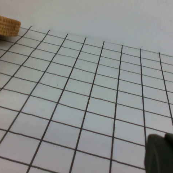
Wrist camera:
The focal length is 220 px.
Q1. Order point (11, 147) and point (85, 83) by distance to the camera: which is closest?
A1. Point (11, 147).

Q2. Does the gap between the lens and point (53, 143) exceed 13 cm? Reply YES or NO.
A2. YES.

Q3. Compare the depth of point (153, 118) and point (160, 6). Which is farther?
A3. Point (160, 6).

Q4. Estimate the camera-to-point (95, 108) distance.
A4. 37.9 cm.

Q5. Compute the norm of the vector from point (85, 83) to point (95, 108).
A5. 7.0 cm.

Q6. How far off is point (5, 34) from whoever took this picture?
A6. 41.2 cm.

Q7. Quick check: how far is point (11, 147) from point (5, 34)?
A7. 22.8 cm.

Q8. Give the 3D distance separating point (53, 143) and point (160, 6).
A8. 39.4 cm.

